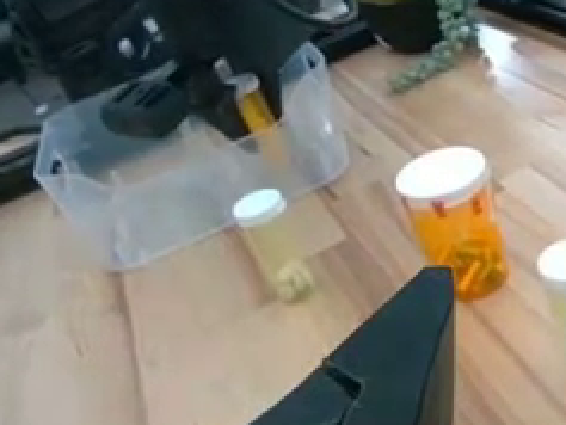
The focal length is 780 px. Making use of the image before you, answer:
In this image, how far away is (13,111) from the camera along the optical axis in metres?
1.11

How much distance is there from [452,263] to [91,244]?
258 millimetres

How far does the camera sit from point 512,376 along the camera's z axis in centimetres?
33.6

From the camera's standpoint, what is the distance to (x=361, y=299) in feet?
1.40

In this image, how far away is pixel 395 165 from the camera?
0.54 metres

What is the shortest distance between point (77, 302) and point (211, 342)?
135mm

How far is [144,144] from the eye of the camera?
572 mm

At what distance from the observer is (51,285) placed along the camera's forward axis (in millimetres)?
579

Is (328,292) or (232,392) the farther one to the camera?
(328,292)

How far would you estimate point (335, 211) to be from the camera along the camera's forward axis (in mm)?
518

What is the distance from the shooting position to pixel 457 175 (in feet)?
1.20

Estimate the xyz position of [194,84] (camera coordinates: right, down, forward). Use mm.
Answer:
(-55, -85, 528)

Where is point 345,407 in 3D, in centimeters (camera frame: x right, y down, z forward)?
(0.6, 1.7, 6.7)

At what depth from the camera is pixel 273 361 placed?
412mm

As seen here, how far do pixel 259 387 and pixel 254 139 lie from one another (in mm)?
187

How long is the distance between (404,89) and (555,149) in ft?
0.63

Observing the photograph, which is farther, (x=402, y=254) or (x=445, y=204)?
(x=402, y=254)

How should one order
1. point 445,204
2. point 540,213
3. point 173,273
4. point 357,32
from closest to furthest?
point 445,204, point 540,213, point 173,273, point 357,32

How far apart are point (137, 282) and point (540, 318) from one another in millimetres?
279

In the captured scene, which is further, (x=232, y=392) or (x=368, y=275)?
(x=368, y=275)

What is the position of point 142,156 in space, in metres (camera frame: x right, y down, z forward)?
(-0.094, -0.040, 0.571)

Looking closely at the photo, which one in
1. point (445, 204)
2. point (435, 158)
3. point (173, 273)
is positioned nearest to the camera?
point (445, 204)

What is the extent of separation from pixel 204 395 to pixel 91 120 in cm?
26.8
